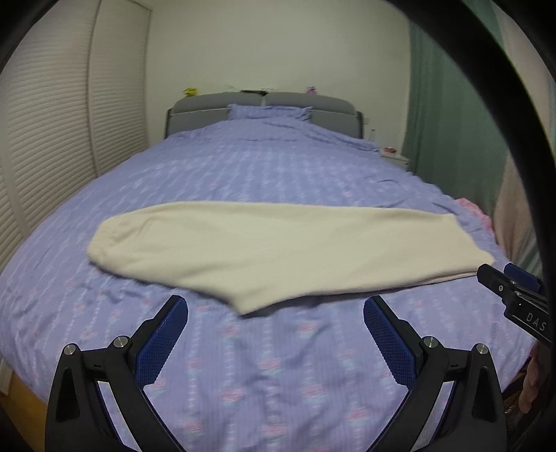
As the crow flies, the grey headboard at 289,99 to the purple flowered cover at 278,365 is 76.1 in.
The grey headboard at 289,99 lies at roughly 62.9 in from the camera.
Of the pair the surface at 147,137 and the purple flowered cover at 278,365, the one farther out is the surface at 147,137.
Between the surface at 334,247 and the surface at 330,331, the greater distance from the camera belongs to the surface at 334,247.
The surface at 318,65 sits deeper in the scene than the surface at 436,260, by 48.2 in.
